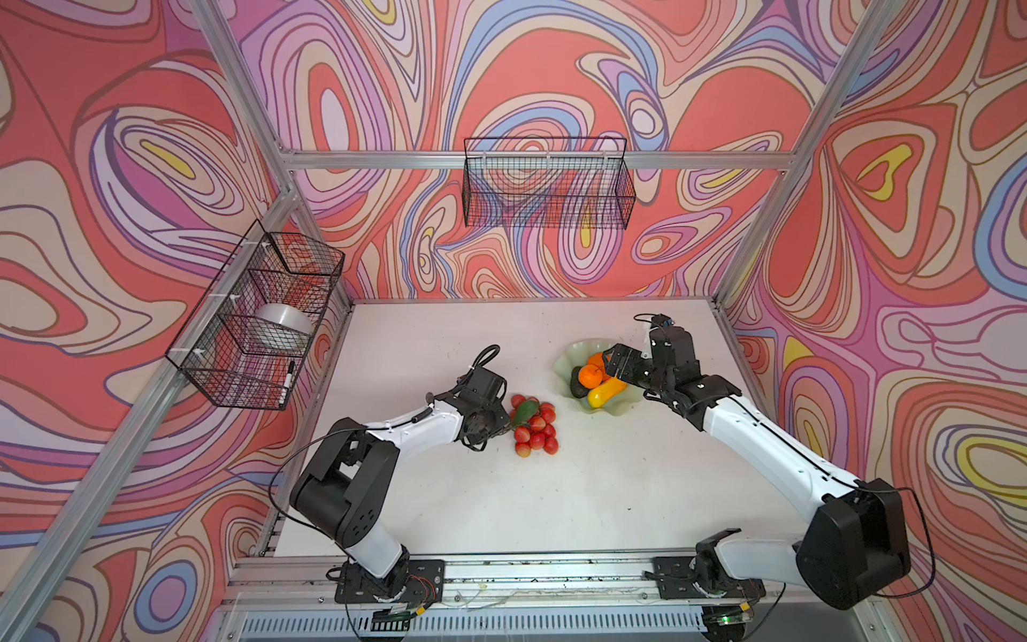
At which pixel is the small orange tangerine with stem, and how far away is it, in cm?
(590, 377), 96.2 cm
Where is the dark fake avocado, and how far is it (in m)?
(578, 390), 0.977 m
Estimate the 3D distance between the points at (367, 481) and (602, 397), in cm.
64.4
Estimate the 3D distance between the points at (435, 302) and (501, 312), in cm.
22.1
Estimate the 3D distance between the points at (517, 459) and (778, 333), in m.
0.743
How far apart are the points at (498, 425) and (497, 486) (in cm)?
15.4
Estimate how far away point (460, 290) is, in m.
1.251
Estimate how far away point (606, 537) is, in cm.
81.4
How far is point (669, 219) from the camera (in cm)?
107.7
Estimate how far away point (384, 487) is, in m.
0.483
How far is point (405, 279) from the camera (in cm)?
121.6
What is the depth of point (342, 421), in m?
0.494
